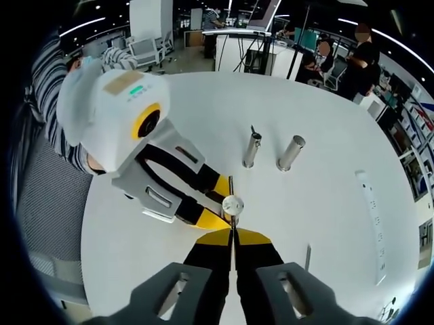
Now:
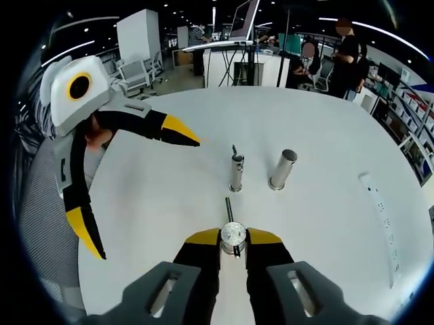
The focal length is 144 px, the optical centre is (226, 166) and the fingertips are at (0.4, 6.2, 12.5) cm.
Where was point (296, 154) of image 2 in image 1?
[304, 141]
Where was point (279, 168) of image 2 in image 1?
[288, 151]
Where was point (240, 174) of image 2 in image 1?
[255, 151]
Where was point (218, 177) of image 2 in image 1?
[232, 153]
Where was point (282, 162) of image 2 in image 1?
[291, 146]
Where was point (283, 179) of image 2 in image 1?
[290, 161]
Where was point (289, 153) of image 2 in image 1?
[299, 139]
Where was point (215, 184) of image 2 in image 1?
[229, 159]
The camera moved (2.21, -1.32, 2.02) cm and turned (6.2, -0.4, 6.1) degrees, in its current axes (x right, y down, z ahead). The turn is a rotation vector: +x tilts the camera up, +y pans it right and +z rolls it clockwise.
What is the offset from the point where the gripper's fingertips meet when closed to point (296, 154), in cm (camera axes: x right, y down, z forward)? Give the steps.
Match in image 1: (304, 141)
Lens distortion: too large to triangulate
Estimated depth ≈ 15.8 cm
Right of the camera ≈ 8.4 cm
Down from the camera ≈ -1.4 cm
From the fingertips = (right, down, depth) - fingertips = (8.4, -1.4, 15.8) - (0.4, 6.2, 12.5) = (8.0, -7.6, 3.3) cm
Between the fingers? no
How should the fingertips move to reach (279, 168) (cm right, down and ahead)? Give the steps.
Match in image 1: (288, 151)
Lens distortion: small
Corrected for the turn = (288, 151) rotated by (-6.2, 0.4, -6.1) degrees = (288, 160)
Shift in x = 288 - 279 = 9 px, too small to triangulate
Estimated depth ≈ 17.4 cm
Right of the camera ≈ 6.7 cm
Down from the camera ≈ 0.3 cm
From the fingertips = (right, down, depth) - fingertips = (6.7, 0.3, 17.4) - (0.4, 6.2, 12.5) = (6.3, -5.9, 4.9) cm
Between the fingers? no
